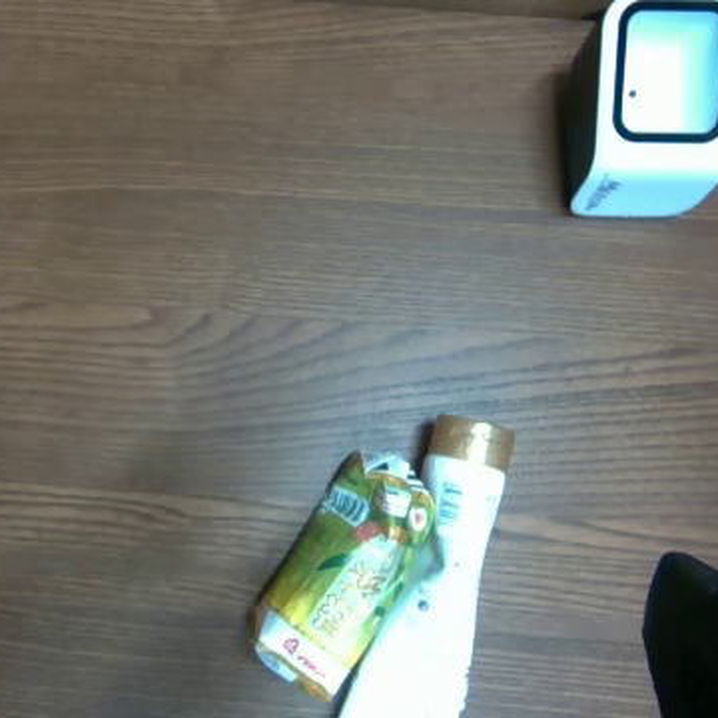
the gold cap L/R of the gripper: Right.
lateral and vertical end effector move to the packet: Right 16 mm / down 206 mm.
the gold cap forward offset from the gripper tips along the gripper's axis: 248 mm.
